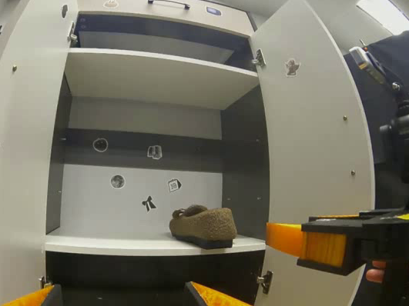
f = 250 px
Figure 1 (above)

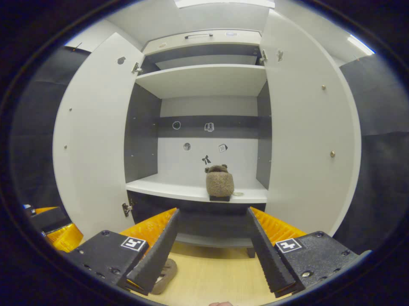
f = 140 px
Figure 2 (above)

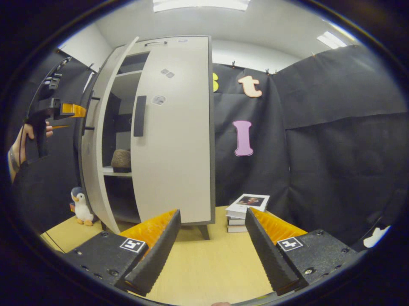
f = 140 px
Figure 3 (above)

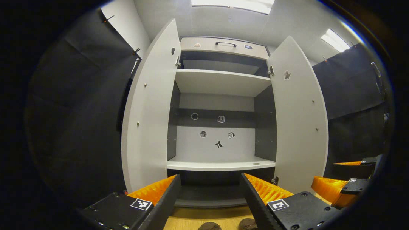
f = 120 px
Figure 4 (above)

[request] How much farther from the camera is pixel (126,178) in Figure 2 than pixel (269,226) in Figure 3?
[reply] 13.3 in
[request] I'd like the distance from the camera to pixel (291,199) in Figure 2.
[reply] 7.7 in
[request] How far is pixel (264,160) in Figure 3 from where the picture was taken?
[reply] 39.8 in
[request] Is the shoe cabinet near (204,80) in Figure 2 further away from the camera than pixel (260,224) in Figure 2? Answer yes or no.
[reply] yes
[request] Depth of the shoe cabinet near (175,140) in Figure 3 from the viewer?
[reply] 15.8 in
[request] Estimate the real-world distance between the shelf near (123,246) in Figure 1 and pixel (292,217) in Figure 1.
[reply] 13.2 in
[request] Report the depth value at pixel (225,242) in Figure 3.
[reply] 16.0 in
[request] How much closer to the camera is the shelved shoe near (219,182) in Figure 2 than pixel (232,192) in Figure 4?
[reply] 7.0 in
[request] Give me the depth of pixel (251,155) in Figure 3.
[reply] 39.4 in
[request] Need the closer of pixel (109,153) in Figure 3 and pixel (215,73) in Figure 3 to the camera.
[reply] pixel (109,153) in Figure 3
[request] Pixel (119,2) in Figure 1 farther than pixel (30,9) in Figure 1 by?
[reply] 14.3 in
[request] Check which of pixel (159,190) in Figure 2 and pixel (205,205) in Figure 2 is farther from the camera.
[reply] pixel (205,205) in Figure 2
